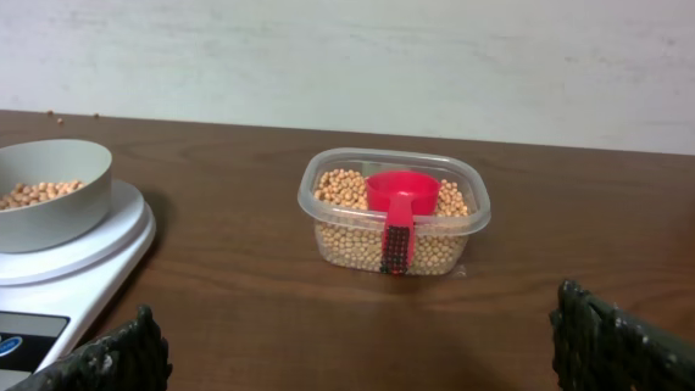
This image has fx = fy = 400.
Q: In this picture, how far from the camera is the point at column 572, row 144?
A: 60 cm
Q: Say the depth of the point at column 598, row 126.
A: 58 cm
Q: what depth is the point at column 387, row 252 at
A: 26 cm
